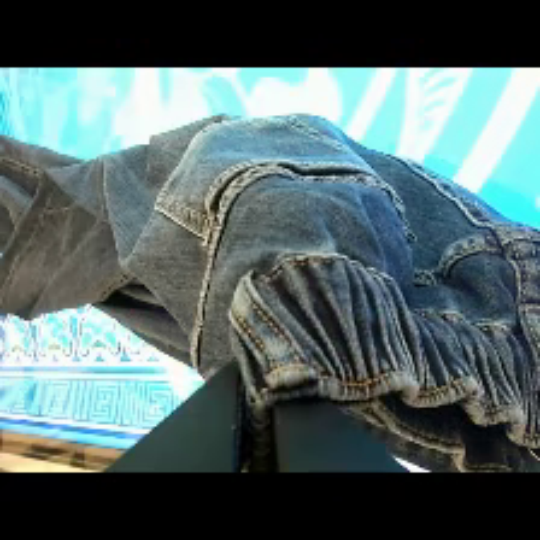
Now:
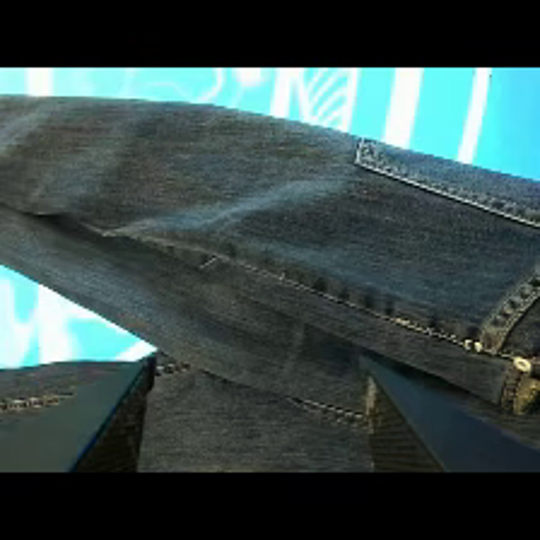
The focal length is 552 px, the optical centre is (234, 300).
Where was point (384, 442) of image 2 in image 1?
on the gripper
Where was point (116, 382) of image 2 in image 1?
on the gripper
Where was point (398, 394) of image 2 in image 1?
on the gripper
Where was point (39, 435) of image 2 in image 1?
on the gripper
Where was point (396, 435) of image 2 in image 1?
on the gripper
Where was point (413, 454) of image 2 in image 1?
on the gripper
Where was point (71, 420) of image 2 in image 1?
on the gripper
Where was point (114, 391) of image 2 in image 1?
on the gripper
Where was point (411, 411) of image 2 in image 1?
on the gripper
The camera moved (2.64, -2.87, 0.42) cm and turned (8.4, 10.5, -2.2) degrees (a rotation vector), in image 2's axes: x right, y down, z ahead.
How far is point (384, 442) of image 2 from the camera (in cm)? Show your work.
Same point in image 1: it moves with the camera, so can't triangulate
Estimated depth ≈ 18.4 cm
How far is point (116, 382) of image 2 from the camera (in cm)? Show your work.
Same point in image 1: it moves with the camera, so can't triangulate
Estimated depth ≈ 16.7 cm
